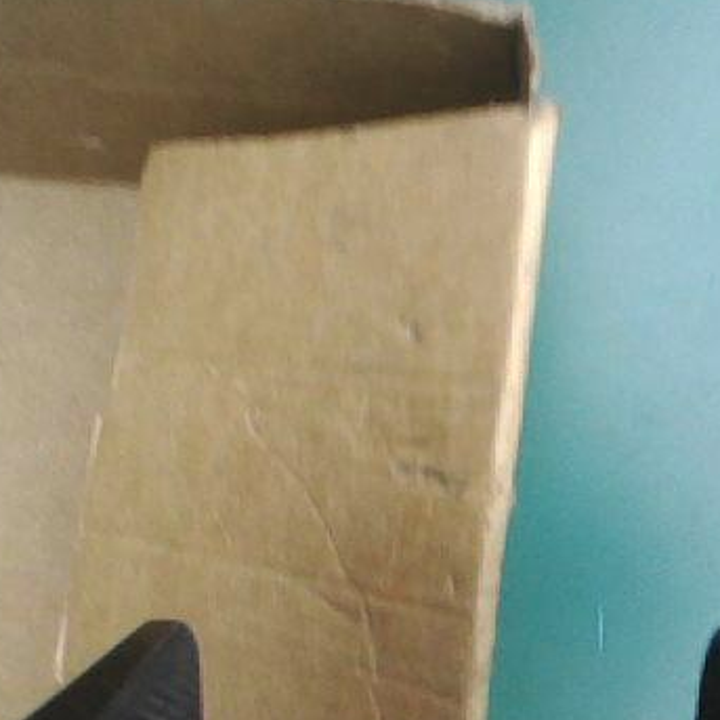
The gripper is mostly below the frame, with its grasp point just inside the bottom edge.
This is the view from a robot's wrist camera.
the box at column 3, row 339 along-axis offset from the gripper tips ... 15.5 cm
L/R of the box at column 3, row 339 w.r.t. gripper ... left
